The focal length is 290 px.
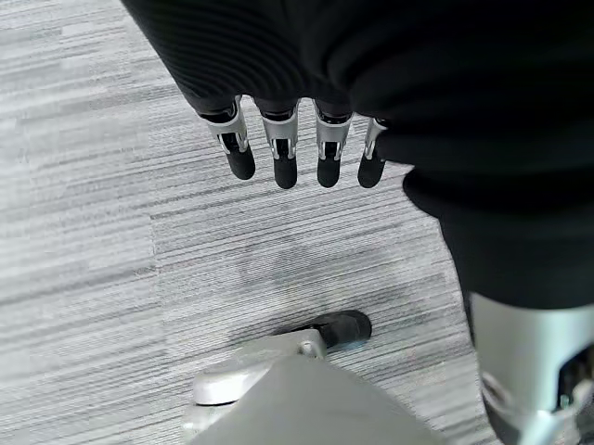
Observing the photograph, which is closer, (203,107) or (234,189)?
(203,107)

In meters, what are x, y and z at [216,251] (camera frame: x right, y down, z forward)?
(-0.149, 0.022, 0.497)

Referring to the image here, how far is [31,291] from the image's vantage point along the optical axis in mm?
470

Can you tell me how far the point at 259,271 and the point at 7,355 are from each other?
1.346ft

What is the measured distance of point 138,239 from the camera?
1.627 feet

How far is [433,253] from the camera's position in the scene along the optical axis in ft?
1.660

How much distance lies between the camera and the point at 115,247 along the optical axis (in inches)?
19.35

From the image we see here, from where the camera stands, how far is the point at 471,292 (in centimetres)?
7.6

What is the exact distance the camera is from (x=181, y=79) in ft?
0.250

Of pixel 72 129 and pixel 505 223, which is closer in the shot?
pixel 505 223

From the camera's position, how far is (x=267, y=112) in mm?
107

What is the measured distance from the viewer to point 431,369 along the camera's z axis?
46.6 centimetres

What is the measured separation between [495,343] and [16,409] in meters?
0.647

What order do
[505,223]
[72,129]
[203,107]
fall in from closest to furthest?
[505,223]
[203,107]
[72,129]

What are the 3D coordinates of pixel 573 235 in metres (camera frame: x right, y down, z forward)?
(0.049, -0.001, 0.053)

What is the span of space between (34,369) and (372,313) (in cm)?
53.8

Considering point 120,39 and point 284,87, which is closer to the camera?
point 284,87

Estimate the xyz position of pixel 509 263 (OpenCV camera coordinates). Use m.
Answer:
(0.045, 0.005, 0.064)

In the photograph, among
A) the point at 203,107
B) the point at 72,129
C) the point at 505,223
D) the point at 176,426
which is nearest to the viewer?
the point at 505,223

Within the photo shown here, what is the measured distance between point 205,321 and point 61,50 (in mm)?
627

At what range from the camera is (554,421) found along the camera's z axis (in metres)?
0.082

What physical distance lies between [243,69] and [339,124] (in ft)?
0.174

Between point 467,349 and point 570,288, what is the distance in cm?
49.4
